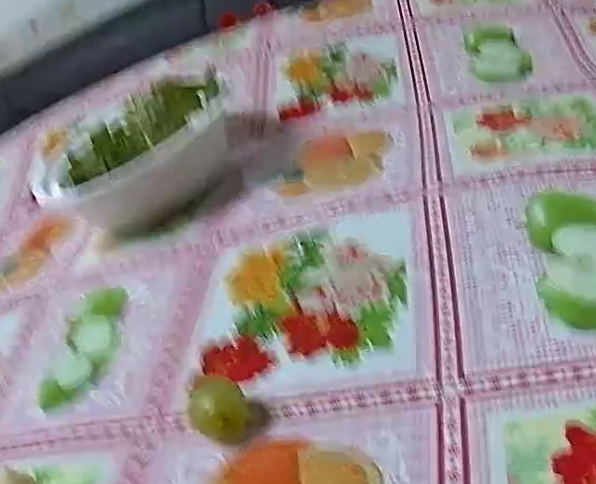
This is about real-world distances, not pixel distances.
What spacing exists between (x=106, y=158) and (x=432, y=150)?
0.688 feet

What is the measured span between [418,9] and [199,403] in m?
0.397

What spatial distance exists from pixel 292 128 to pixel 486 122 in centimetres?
14.0

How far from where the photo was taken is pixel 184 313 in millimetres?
276

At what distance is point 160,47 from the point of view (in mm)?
1435

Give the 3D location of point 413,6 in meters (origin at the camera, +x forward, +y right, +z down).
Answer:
(0.468, 0.095, -0.213)

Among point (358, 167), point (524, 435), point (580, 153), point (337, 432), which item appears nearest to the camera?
point (524, 435)

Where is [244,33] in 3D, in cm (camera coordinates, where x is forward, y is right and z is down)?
(51.4, -4.9, -19.9)

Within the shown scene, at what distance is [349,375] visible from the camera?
20.6cm

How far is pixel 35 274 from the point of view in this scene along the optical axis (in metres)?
0.391

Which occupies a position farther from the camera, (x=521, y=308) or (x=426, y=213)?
(x=426, y=213)

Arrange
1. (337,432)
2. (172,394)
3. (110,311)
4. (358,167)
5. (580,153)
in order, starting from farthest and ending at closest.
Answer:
(358,167) > (110,311) > (580,153) > (172,394) > (337,432)

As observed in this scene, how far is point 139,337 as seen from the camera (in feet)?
0.903

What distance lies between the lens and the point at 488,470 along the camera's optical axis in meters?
0.154

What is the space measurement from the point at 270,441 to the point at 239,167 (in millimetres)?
234

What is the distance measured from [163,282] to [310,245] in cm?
8.4

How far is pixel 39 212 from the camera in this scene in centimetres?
47.9

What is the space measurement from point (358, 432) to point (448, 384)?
3.5 centimetres

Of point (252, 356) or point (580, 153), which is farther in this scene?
point (580, 153)

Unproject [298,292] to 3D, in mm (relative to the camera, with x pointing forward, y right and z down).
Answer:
(257, 0, 23)

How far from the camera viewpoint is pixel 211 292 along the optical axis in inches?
11.11

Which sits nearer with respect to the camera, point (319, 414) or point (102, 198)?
point (319, 414)

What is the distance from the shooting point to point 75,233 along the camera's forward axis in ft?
1.372
